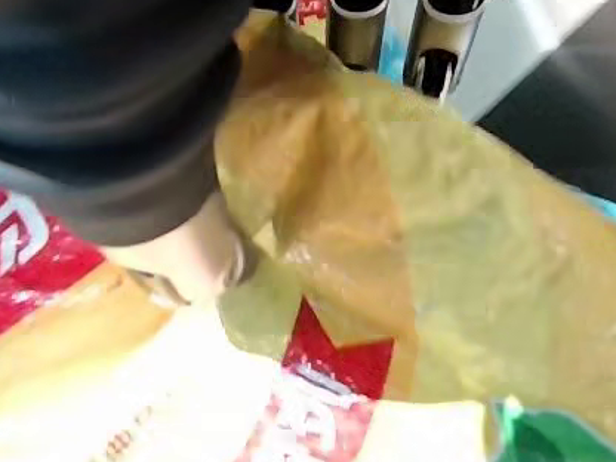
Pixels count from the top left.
how far away is the spot at pixel (563, 293) from the camera in this shot
Roughly is fine. Write numbers in words.
eleven centimetres

Distance from the spot at pixel (563, 293) to the spot at pixel (205, 298)? Roughly is fine. Write numbers in words.
eight centimetres

How far do you reckon the spot at pixel (98, 208) is from the spot at pixel (298, 289)? Roughly is fine. Write numbers in words.
six centimetres

What's the spatial distance between the spot at pixel (473, 211) and the spot at pixel (477, 299)? Roughly is fine. Write numbers in words.
two centimetres

depth of the spot at pixel (98, 208)
Roughly is fine. Write numbers in words.
six centimetres

what is distance of the spot at pixel (205, 298) to the camera
Roughly is fine. Write numbers in words.
ten centimetres

